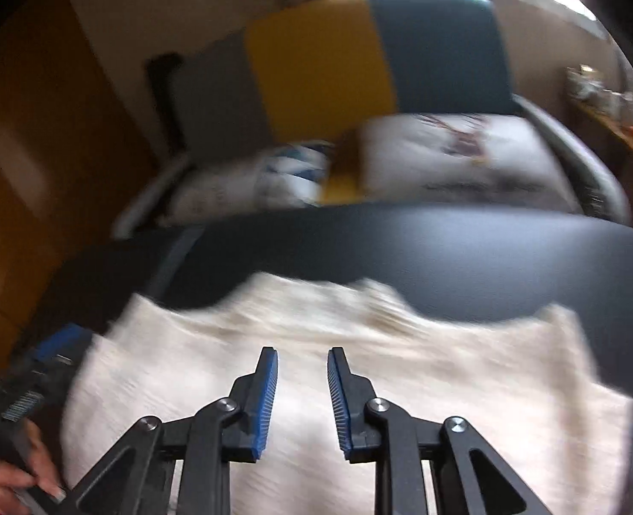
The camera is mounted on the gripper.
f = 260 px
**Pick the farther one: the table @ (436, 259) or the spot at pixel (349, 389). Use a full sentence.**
Measured from the camera, the farther of the table @ (436, 259) and the spot at pixel (349, 389) is the table @ (436, 259).

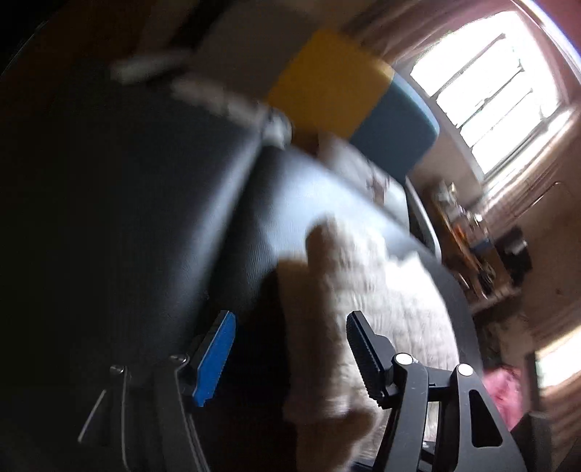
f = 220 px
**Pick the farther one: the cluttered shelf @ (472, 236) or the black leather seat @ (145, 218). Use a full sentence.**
Measured from the camera, the farther of the cluttered shelf @ (472, 236) and the black leather seat @ (145, 218) is the cluttered shelf.

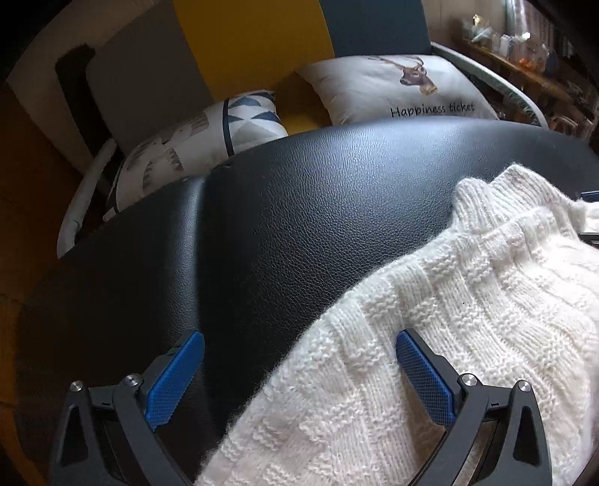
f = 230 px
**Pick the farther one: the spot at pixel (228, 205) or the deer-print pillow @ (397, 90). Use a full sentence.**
Measured from the camera, the farther of the spot at pixel (228, 205) and the deer-print pillow @ (397, 90) is the deer-print pillow @ (397, 90).

